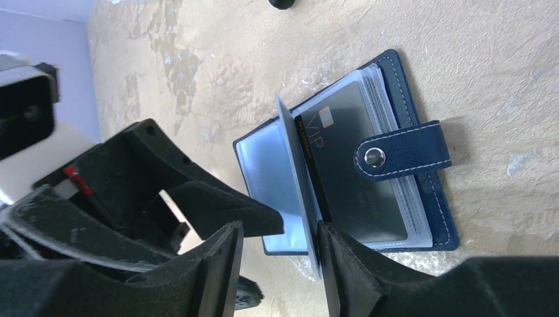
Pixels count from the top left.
The z-distance from the camera to the grey credit card at (358, 204) is 16.1 cm.
The left-right offset of the grey credit card at (358, 204) with respect to the end effector is 4.3 cm right.
